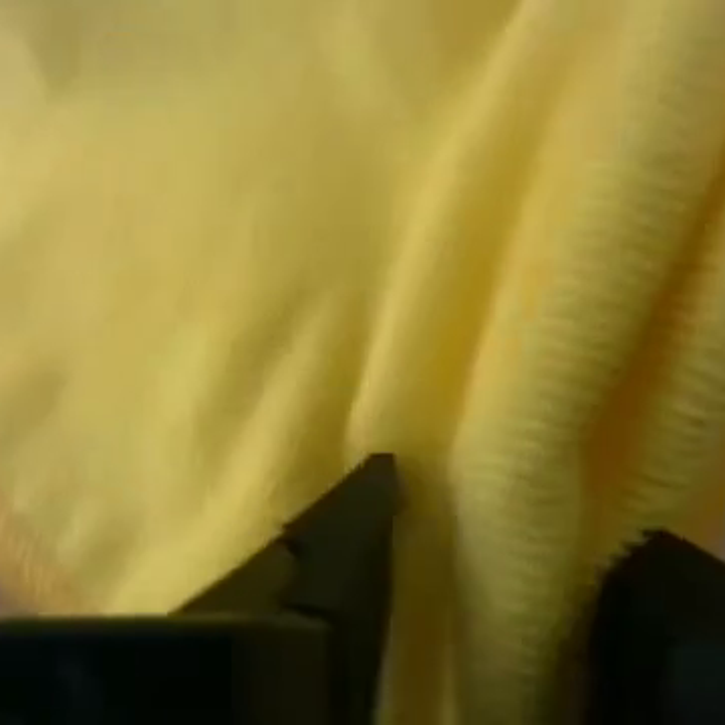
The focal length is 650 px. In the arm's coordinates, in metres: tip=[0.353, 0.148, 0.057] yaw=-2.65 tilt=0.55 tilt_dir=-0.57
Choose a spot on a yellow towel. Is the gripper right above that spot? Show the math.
Yellow towel: pixel (278, 238)
Going straight down, the gripper lands at: (458, 482)
Gap right in the picture ≈ -0.038 m
Gap up in the picture ≈ 0.048 m
Picture right, in the arm's axes = (cos(yaw), sin(yaw)) = (cos(-2.65), sin(-2.65)) = (-0.882, -0.472)
Picture up, in the arm's axes = (-sin(yaw), cos(yaw)) = (0.472, -0.882)
Move = gap right × picture right + gap up × picture up = -0.038 × (-0.882, -0.472) + 0.048 × (0.472, -0.882) = (0.056, -0.024) m
Target = tip + move = (0.353, 0.148) + (0.056, -0.024) = (0.409, 0.124) m
Length of the move = √(0.056² + (-0.024)²) = 0.061 m
Lined up (within 0.02 m)? 0.061 ≥ 0.02, so no
